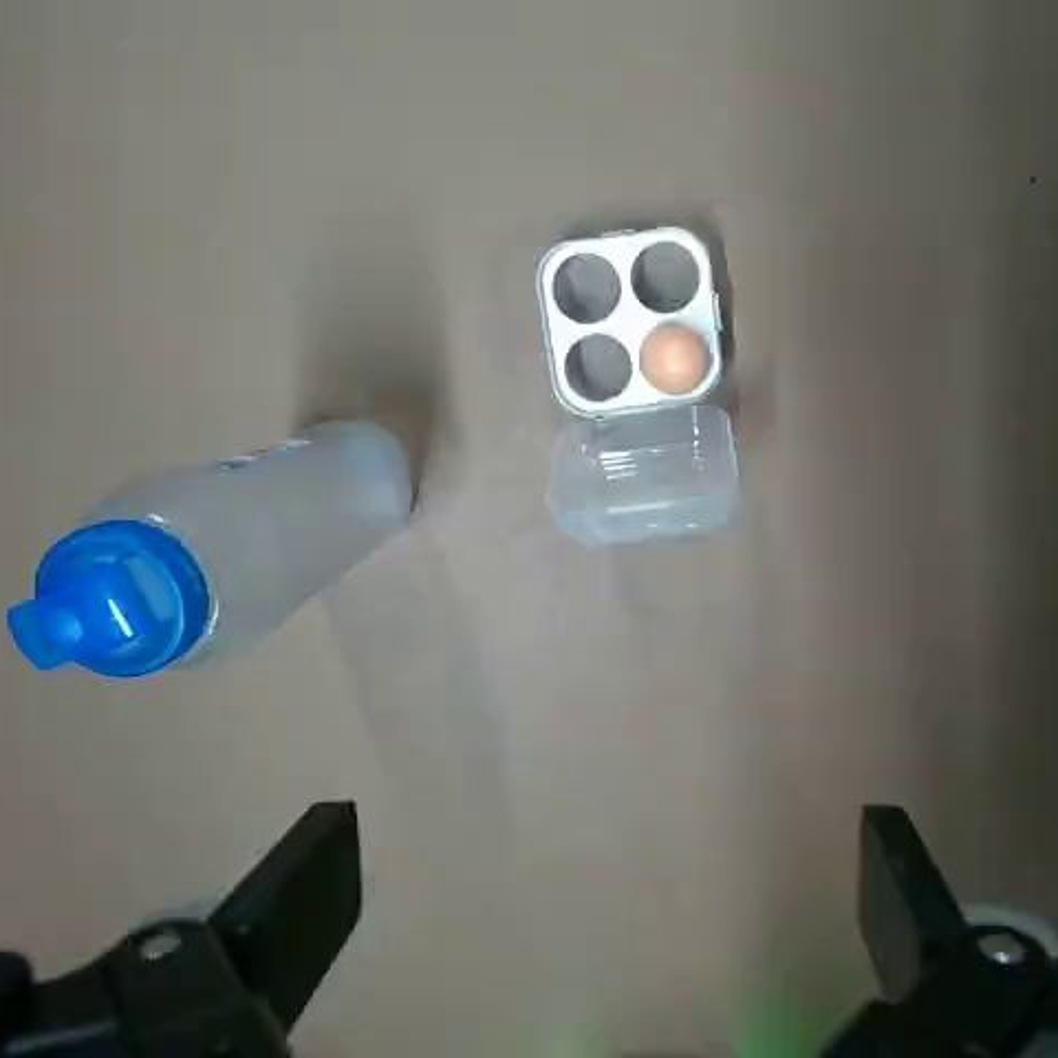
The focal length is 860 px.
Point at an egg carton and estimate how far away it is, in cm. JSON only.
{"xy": [609, 287], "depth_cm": 51.2}
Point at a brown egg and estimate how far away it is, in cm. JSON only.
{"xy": [673, 362], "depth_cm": 48.4}
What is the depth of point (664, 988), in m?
0.651
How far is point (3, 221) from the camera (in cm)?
52.9
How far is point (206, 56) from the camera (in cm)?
50.4
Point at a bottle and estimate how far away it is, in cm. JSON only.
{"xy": [195, 560], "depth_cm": 33.6}
